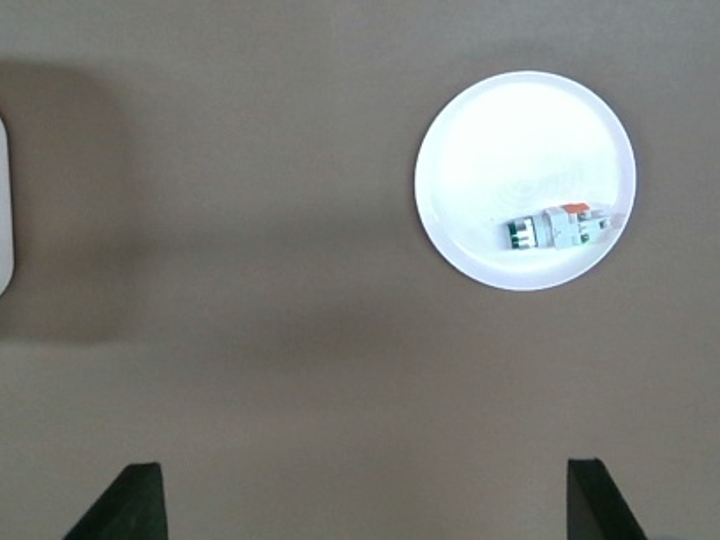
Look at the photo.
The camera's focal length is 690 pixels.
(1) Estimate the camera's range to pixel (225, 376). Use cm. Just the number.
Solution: 65.3
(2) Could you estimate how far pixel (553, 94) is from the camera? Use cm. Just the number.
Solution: 55.1
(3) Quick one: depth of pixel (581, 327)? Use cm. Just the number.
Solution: 60.3
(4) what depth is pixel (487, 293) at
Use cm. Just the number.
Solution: 60.5
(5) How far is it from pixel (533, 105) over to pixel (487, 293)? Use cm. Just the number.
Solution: 17.0
